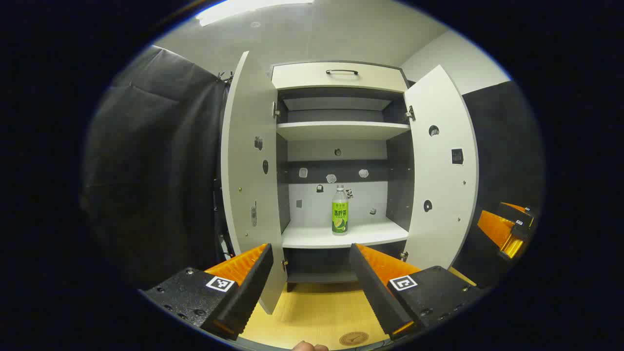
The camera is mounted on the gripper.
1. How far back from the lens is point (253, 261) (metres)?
0.109 meters
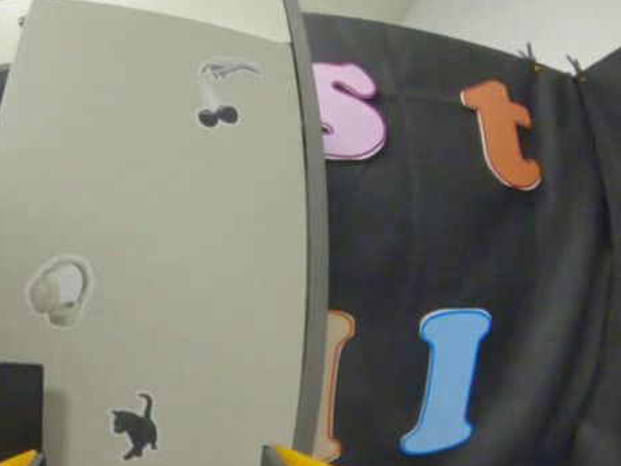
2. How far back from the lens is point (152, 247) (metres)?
0.293 meters
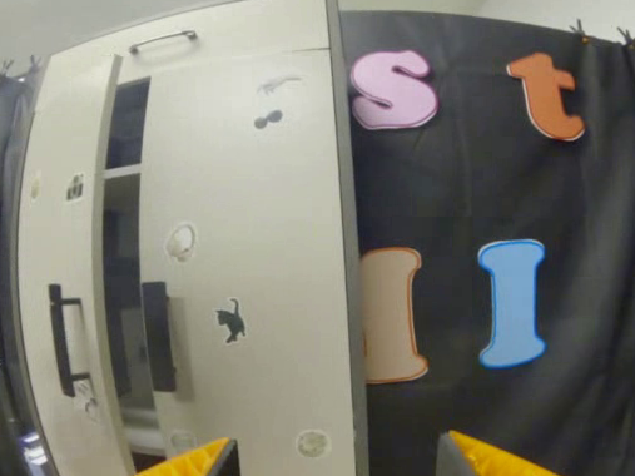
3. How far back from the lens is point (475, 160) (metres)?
0.813 meters
